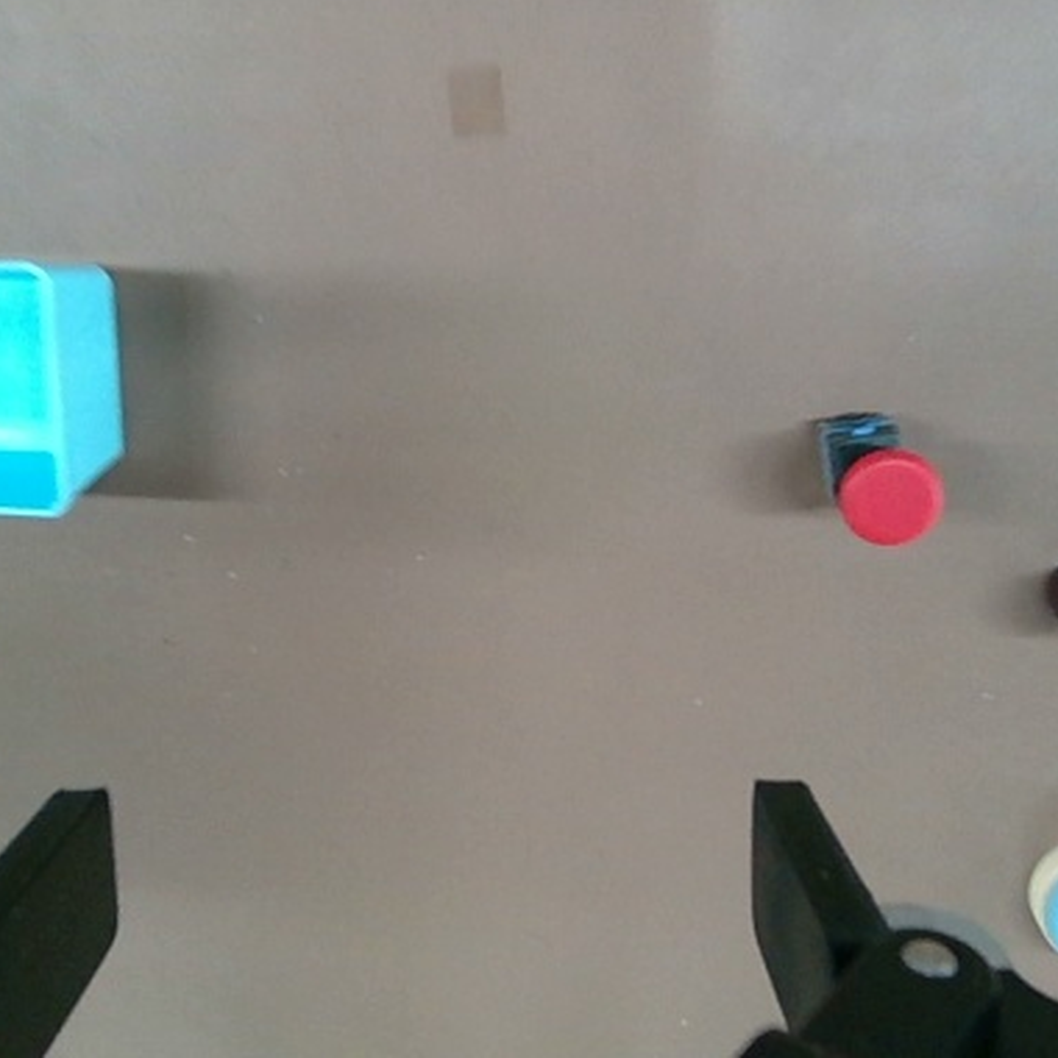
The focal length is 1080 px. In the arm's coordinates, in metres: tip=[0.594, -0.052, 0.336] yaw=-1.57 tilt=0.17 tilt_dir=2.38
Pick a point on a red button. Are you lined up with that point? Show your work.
Red button: at (892, 494)
Going straight down, the gripper lands at: (572, 380)
Offset right in the picture ≈ 0.127 m
Offset up in the picture ≈ -0.030 m
Picture right, in the arm's axes = (cos(yaw), sin(yaw)) = (cos(-1.57), sin(-1.57)) = (0.001, -1.000)
Picture up, in the arm's axes = (-sin(yaw), cos(yaw)) = (1.000, 0.001)
Move = offset right × picture right + offset up × picture up = 0.127 × (0.001, -1.000) + (-0.030) × (1.000, 0.001) = (-0.030, -0.127) m
Goal = tip + move = (0.594, -0.052) + (-0.030, -0.127) = (0.564, -0.179) m
Length of the move = √((-0.030)² + (-0.127)²) = 0.130 m
Lined up (within 0.02 m)? 0.130 ≥ 0.02, so no
